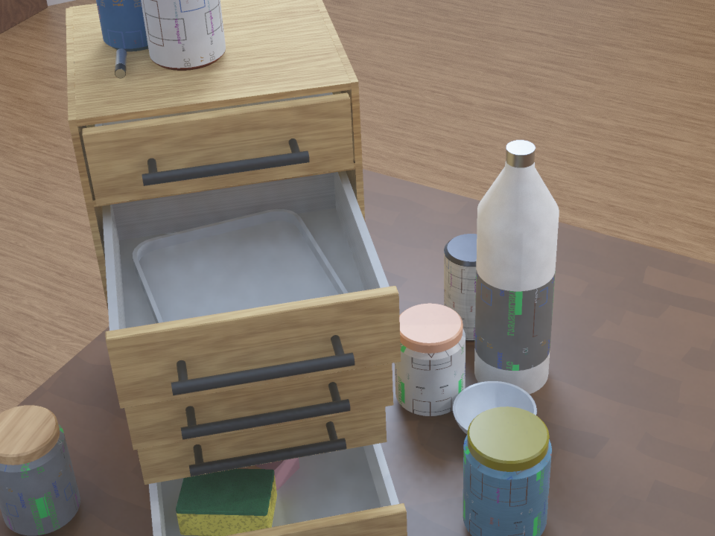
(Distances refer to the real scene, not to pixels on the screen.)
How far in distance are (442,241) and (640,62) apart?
2370 millimetres

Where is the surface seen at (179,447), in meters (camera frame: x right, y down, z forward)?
(-0.172, 0.174, 1.177)

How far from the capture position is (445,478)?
1316 mm

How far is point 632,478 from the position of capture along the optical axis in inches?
51.36

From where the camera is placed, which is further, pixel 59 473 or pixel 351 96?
pixel 59 473

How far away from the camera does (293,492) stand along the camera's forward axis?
1.295 meters

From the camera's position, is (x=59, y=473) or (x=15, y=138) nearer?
(x=59, y=473)

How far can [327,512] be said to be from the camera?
127.0 centimetres

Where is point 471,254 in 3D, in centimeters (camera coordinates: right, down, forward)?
(13.6, -1.5, 144.0)

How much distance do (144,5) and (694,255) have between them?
2136mm

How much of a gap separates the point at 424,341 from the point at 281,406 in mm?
263

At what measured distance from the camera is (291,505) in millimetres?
1280

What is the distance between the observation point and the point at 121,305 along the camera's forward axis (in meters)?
1.108

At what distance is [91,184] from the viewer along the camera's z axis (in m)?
1.163

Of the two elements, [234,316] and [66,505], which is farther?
[66,505]

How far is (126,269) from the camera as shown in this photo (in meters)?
1.192

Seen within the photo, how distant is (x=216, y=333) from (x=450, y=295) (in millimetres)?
520
